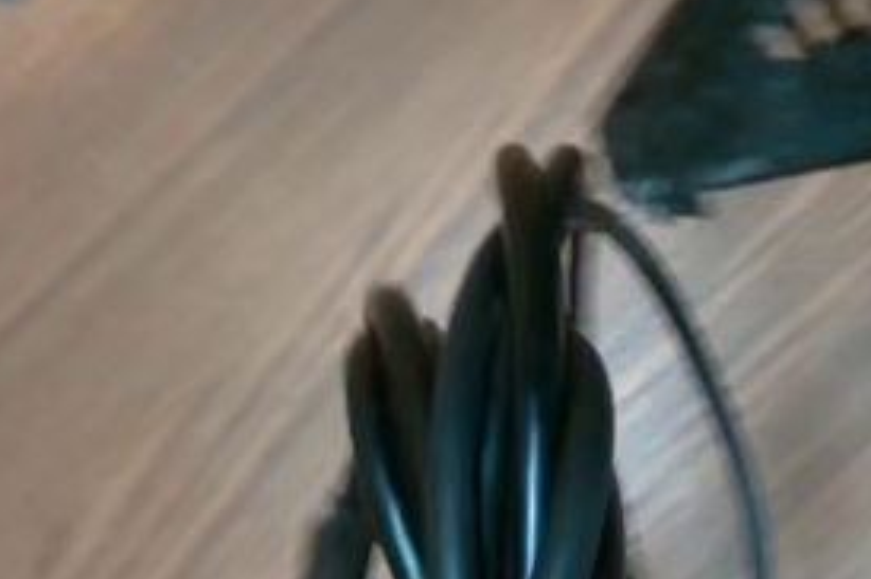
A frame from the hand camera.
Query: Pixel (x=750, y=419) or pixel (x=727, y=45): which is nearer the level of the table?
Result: Pixel (x=750, y=419).
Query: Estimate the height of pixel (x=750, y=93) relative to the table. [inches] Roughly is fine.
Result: 11 inches.
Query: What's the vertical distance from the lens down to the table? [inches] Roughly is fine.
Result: 15 inches.
